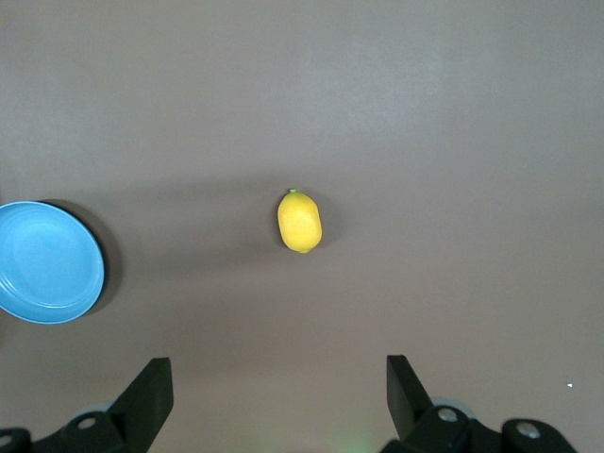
So how long's the lemon? No need to be exact.
about 9 centimeters
Ignore everything else; how wide is the lemon? No need to be exact.
about 6 centimeters
how far the lemon near column 300, row 230 from the blue plate near column 51, row 259
No need to be exact.
about 40 centimeters
